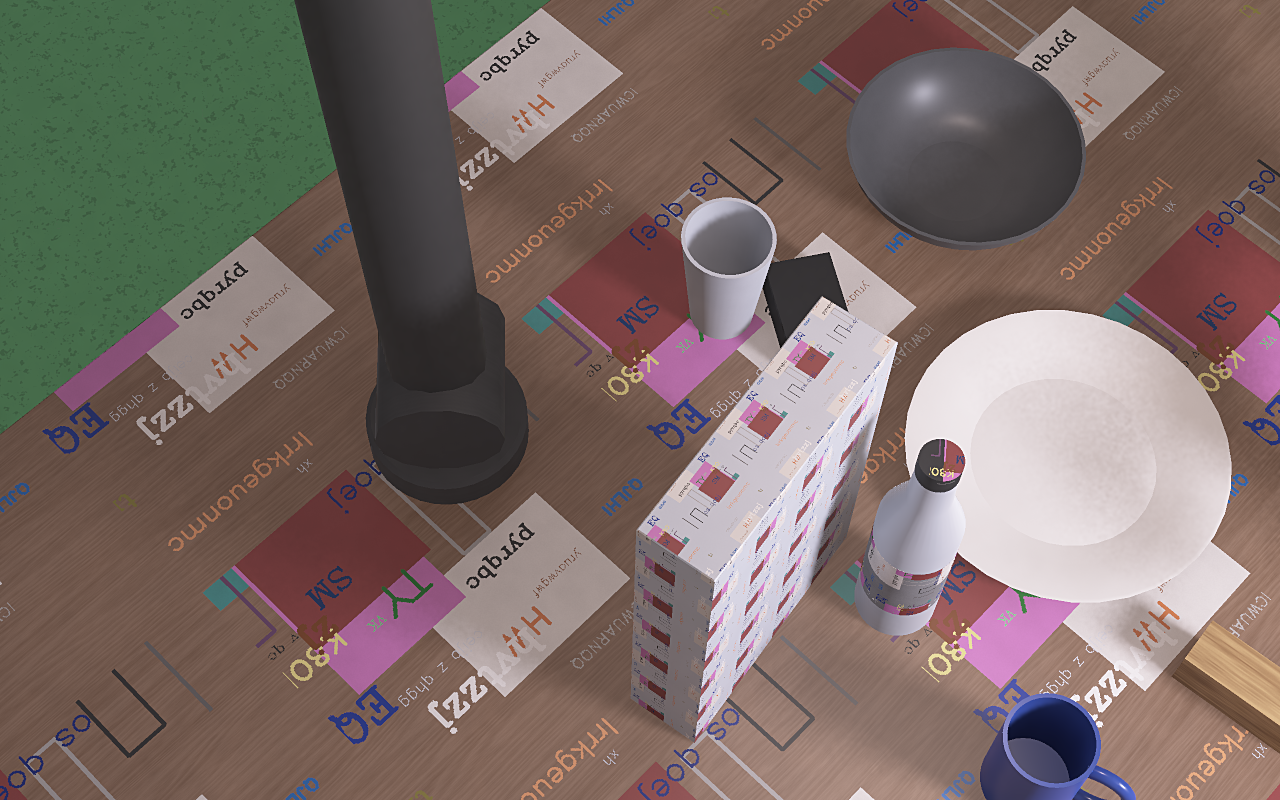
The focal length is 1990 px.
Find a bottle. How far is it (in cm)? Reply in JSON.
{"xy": [913, 543], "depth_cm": 132.0}
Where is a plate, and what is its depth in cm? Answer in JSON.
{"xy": [1075, 454], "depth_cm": 151.8}
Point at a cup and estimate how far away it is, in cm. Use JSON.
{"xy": [726, 251], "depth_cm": 154.6}
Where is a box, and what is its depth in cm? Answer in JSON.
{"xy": [754, 517], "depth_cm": 116.7}
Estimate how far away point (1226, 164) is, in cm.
165.0
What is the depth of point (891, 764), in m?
1.407
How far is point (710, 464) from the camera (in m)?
1.183
